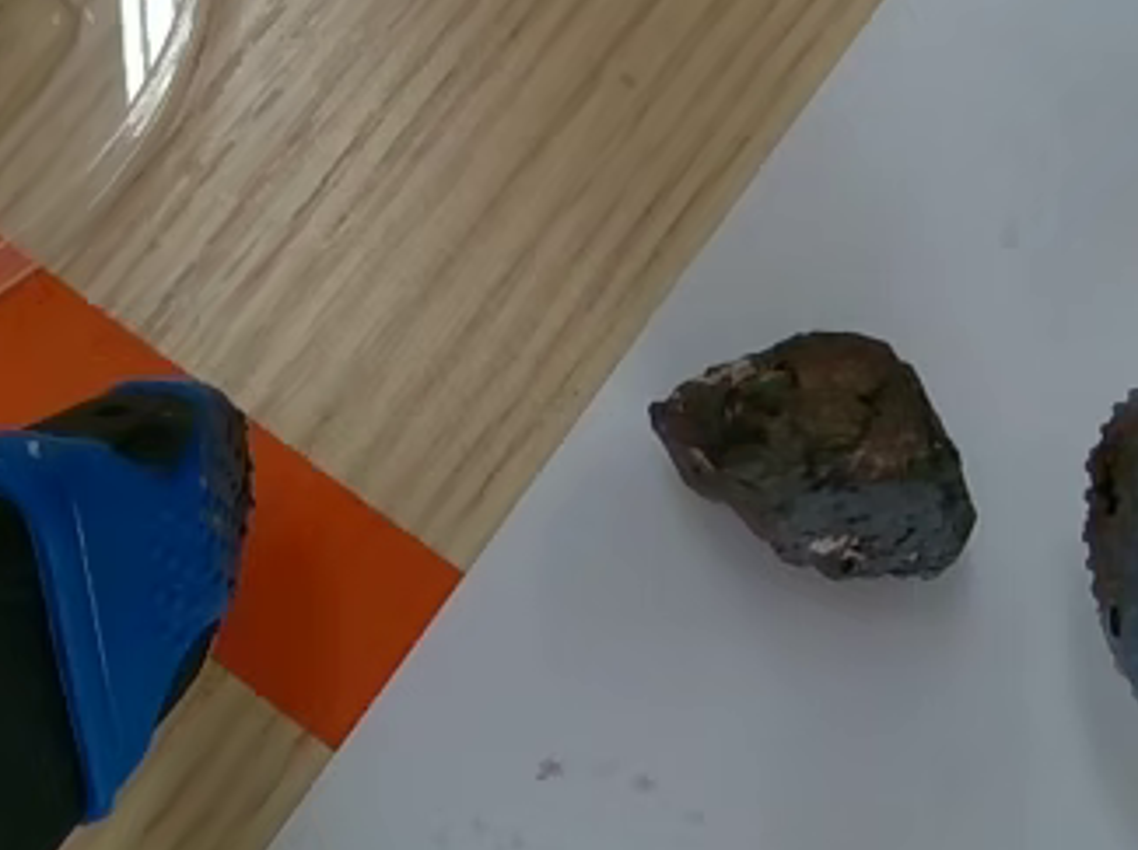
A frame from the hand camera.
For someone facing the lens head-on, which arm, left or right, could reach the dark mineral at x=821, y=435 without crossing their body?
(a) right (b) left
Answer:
b
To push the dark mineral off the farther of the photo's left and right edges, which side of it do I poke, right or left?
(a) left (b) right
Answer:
b
